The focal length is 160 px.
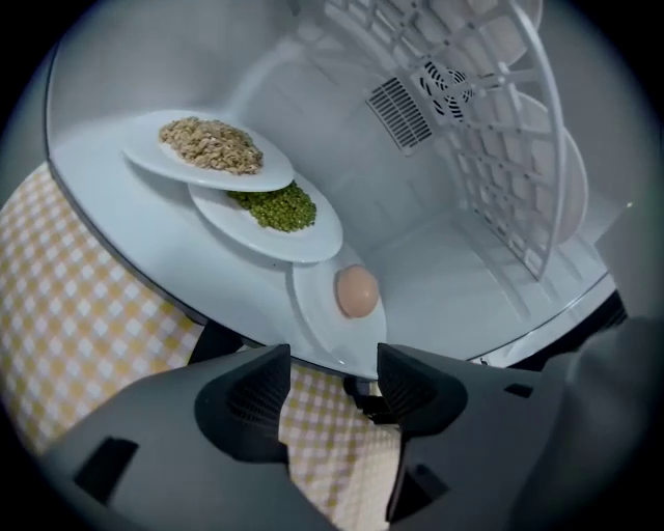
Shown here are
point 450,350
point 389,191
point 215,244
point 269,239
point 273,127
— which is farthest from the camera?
point 389,191

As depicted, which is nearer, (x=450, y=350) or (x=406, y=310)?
(x=450, y=350)

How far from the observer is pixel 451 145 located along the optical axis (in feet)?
0.489

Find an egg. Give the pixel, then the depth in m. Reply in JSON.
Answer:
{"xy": [357, 290], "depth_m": 0.148}

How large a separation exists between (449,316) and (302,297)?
160 mm

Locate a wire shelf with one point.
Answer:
(499, 156)

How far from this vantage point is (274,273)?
110 mm

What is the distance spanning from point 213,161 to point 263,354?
12.3cm

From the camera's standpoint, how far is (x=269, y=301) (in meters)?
0.101

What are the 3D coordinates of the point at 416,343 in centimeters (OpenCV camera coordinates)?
(9.6, 9.0, 15.9)

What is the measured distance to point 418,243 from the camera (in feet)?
0.769

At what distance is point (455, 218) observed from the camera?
20.4 centimetres

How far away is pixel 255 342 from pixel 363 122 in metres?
0.254

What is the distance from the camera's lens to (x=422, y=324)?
16.7 centimetres

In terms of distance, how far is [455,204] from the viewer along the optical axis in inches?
8.14

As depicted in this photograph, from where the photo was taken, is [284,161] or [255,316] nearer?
[255,316]

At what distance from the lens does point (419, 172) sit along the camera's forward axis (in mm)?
189

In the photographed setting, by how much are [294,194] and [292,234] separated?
51 millimetres

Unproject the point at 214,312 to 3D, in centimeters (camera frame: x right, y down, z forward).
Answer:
(-6.8, 2.6, 7.5)
